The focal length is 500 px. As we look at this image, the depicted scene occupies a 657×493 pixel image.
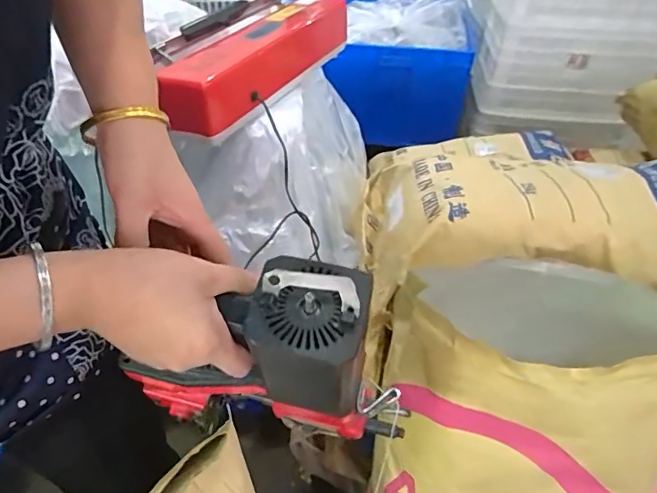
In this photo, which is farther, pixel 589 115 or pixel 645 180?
pixel 589 115

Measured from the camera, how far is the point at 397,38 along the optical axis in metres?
1.962

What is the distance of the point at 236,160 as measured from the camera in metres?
0.736

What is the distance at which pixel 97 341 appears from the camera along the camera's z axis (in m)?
0.425

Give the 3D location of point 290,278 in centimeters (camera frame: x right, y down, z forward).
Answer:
(-2.4, 2.0, 28.8)

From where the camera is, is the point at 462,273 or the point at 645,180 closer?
the point at 462,273

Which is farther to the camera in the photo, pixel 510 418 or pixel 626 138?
pixel 626 138

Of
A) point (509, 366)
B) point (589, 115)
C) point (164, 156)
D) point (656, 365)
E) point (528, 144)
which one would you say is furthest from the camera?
point (589, 115)

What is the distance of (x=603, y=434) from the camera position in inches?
23.47

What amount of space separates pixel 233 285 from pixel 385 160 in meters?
1.256

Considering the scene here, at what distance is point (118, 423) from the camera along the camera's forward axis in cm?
49.3

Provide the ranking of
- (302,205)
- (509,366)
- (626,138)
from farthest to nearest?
(626,138) > (302,205) > (509,366)

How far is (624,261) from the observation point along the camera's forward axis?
868 mm

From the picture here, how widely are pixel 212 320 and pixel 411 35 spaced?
198.4 cm

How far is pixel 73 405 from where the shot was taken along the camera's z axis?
1.380ft

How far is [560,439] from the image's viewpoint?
0.589 m

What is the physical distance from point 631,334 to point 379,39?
1.444m

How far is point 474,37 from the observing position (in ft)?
7.012

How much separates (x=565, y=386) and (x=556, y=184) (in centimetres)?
48.0

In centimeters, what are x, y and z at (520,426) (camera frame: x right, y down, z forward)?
(21.4, 20.6, 58.2)

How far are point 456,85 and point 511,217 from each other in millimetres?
1186

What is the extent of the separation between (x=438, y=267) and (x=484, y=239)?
101 millimetres

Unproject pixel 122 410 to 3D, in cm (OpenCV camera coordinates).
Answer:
(-21.3, 17.0, 48.6)
